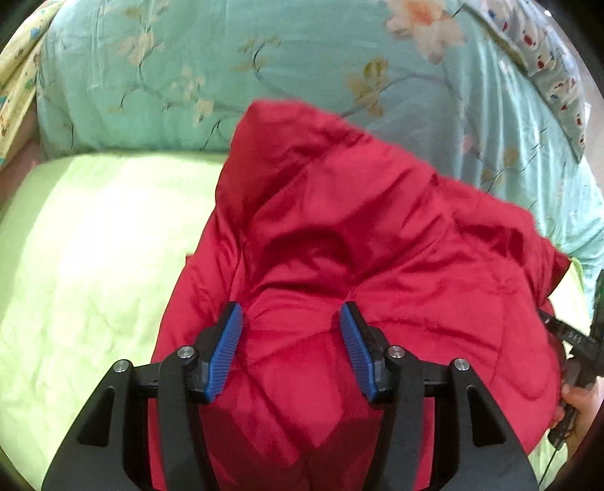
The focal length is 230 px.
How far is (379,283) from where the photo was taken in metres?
0.126

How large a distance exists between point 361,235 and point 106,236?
0.235 metres

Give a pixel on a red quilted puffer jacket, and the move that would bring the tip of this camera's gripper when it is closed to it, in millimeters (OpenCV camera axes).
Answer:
[359,241], offset (37, -38, -8)

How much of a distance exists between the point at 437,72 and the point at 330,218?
0.232 meters

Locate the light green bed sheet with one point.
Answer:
(87,257)

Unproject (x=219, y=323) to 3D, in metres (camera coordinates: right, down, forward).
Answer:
(-0.030, 0.032, 0.091)

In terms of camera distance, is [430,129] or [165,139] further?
[165,139]

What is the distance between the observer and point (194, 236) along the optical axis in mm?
202

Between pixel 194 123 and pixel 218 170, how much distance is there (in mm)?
66

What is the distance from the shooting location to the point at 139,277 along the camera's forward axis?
6.76 inches

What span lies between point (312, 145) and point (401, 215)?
0.209ft

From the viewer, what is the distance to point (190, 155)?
261 millimetres

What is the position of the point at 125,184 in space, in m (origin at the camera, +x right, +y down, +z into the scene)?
(-0.200, -0.076, 0.221)

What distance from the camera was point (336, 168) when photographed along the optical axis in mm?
120

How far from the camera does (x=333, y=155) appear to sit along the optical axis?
12.2 centimetres

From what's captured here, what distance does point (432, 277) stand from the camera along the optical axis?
0.123 metres

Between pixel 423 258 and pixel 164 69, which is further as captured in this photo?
pixel 164 69

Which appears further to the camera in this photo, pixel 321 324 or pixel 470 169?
pixel 470 169

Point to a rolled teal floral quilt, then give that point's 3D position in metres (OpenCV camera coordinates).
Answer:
(226,68), at (-0.066, -0.182, 0.179)

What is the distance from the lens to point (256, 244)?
12.6cm
